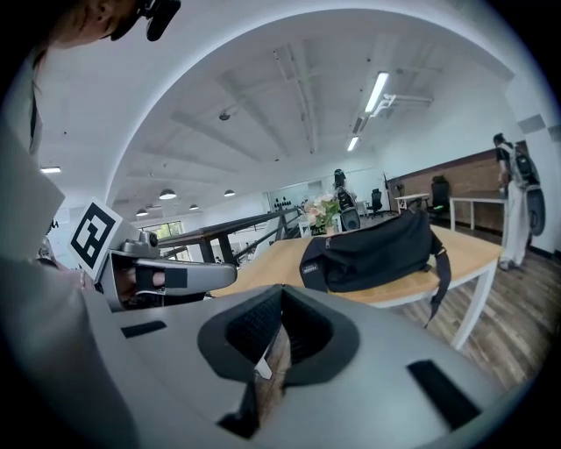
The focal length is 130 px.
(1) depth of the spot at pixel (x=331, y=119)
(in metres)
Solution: approx. 3.29 m
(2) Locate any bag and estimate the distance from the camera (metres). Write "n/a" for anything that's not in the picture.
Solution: (x=368, y=252), 0.34 m
